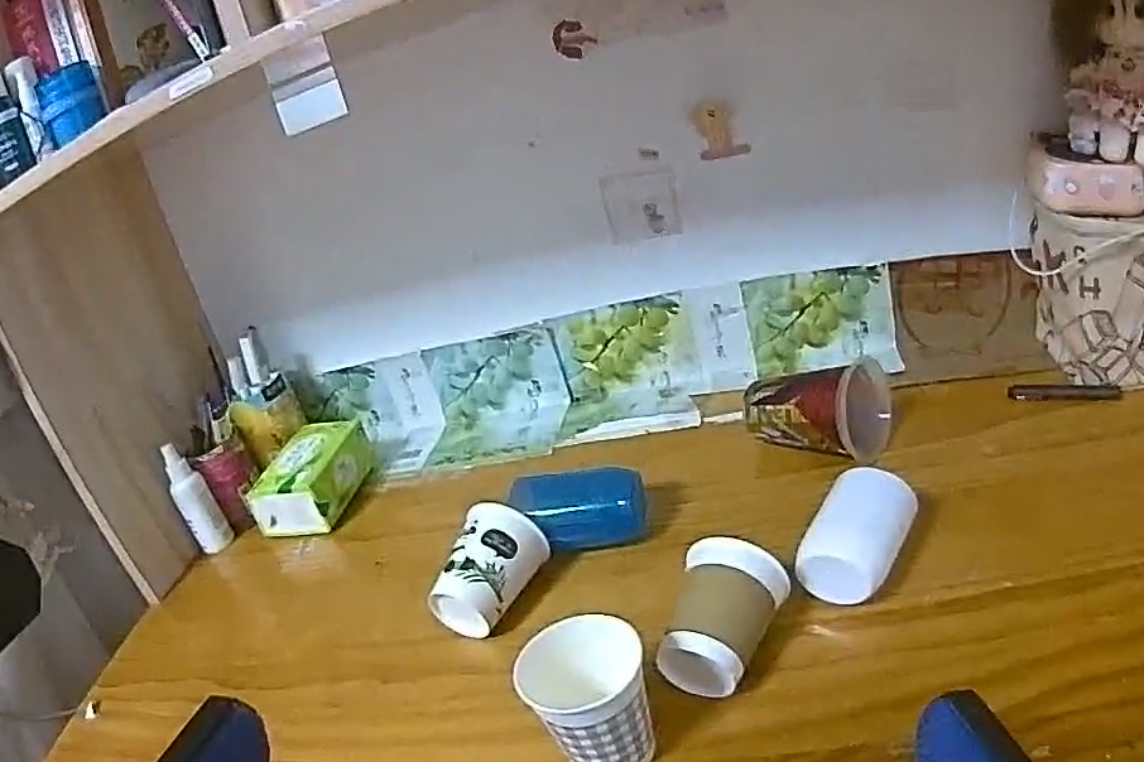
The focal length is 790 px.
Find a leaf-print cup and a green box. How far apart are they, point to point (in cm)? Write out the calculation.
Leaf-print cup: at (495, 554), depth ≈ 57.0 cm
Green box: at (320, 468), depth ≈ 76.0 cm
Offset in the image plane ≈ 21.6 cm
Depth offset = 76.0 − 57.0 = 19.0 cm
Straight-line distance = √(offset in the image plane² + depth offset²) = √(21.6² + 19.0²) = 28.8 cm
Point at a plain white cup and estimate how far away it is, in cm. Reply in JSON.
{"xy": [868, 515], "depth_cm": 49.9}
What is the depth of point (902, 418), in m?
0.675
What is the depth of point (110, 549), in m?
0.753
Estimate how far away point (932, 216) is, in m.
0.694
